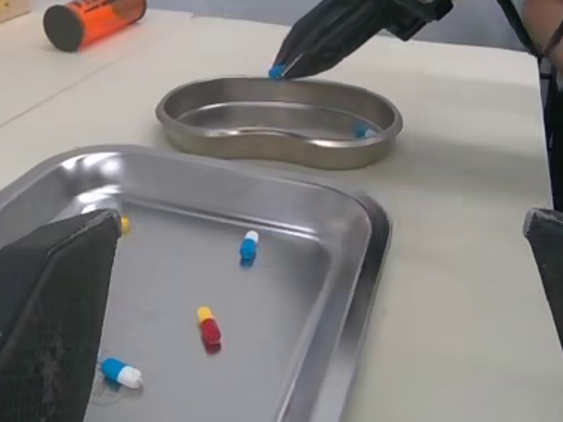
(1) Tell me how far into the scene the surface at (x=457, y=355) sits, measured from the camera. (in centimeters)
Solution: 26.4 cm
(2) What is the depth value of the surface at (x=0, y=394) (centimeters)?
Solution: 6.0 cm
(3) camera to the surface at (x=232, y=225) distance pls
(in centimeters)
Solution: 33.9 cm
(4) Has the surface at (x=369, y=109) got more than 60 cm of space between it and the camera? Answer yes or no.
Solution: No
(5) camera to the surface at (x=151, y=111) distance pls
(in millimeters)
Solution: 474 mm
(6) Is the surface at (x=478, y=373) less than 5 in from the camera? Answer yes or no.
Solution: No
